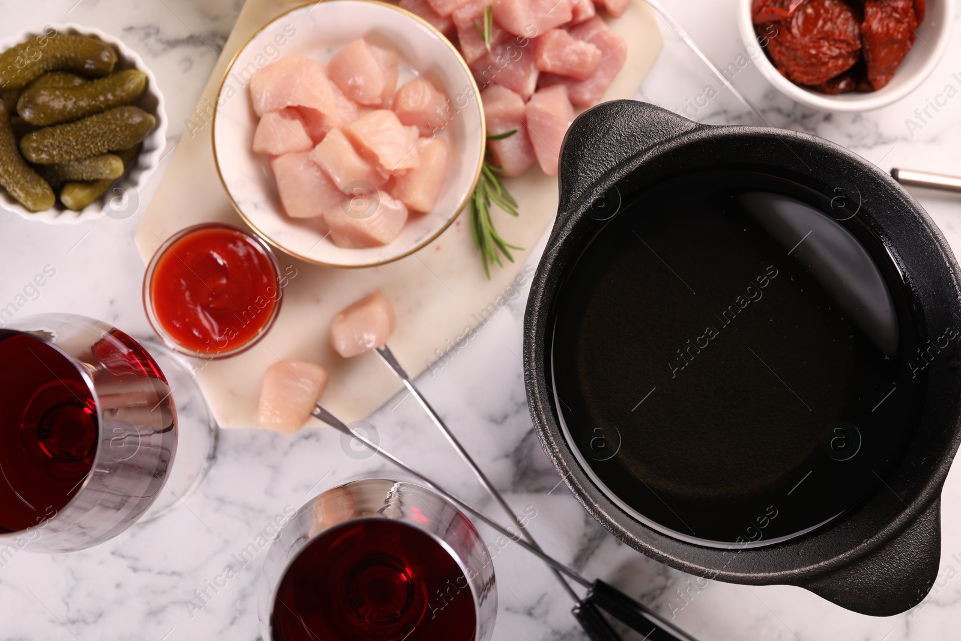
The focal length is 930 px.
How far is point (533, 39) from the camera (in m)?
0.446
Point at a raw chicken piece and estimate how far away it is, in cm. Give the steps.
Location: (549, 125)
Opposite edges: (546, 173), (552, 86)
Size in pixels = √((552 - 546)² + (173 - 86)²) = 87 px
Actual size ≈ 4.1 cm
Distance = focal length × actual size / size in pixels = 930 × 4.1 / 87 = 43.8 cm
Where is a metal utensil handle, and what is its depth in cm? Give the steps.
Location: (448, 495)
Opposite edges: (315, 408), (590, 586)
Size in pixels = √((590 - 315)² + (586 - 408)²) = 328 px
Actual size ≈ 15.4 cm
Distance = focal length × actual size / size in pixels = 930 × 15.4 / 328 = 43.7 cm
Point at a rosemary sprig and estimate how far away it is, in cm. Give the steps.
Location: (483, 213)
Opposite edges: (488, 279), (494, 134)
Size in pixels = √((494 - 488)² + (279 - 134)²) = 145 px
Actual size ≈ 7.0 cm
Distance = focal length × actual size / size in pixels = 930 × 7.0 / 145 = 44.9 cm
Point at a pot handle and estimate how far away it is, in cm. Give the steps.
Location: (611, 142)
Opposite edges: (560, 175), (665, 110)
Size in pixels = √((665 - 560)² + (175 - 110)²) = 123 px
Actual size ≈ 4.7 cm
Distance = focal length × actual size / size in pixels = 930 × 4.7 / 123 = 35.5 cm
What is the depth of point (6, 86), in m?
0.414
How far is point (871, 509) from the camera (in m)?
0.374
